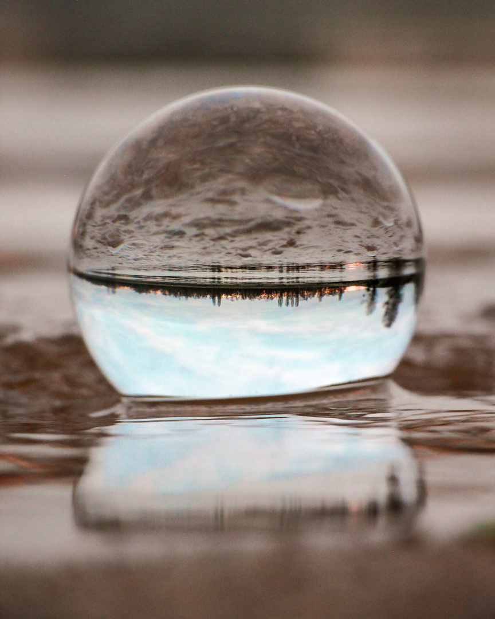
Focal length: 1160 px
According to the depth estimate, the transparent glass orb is 255 millimetres from the camera.
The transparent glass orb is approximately 79 millimetres in width.
